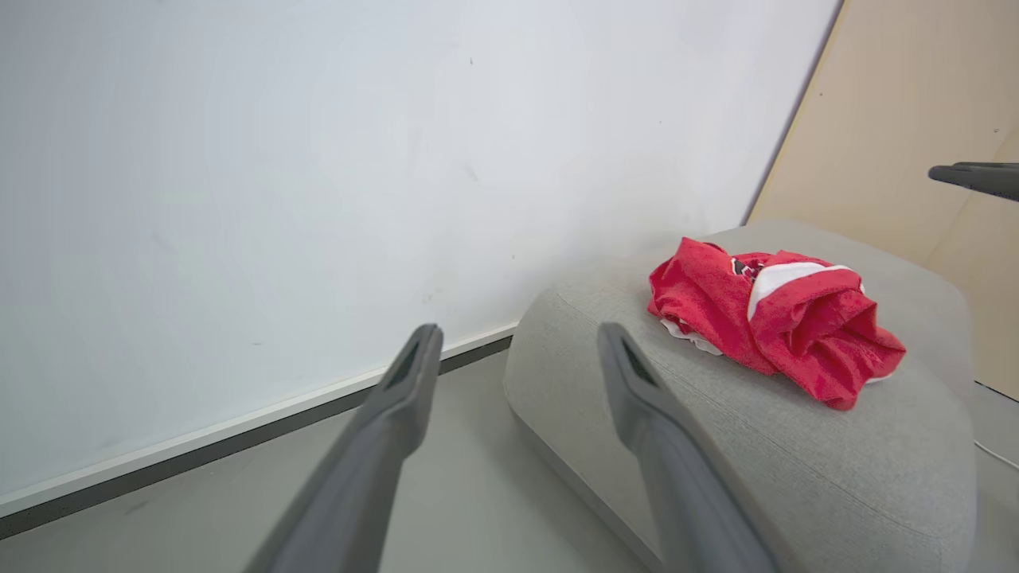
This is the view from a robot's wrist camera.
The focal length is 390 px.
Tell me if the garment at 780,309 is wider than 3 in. yes
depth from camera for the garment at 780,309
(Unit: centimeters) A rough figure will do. The garment at 780,309 sits about 38 cm away.
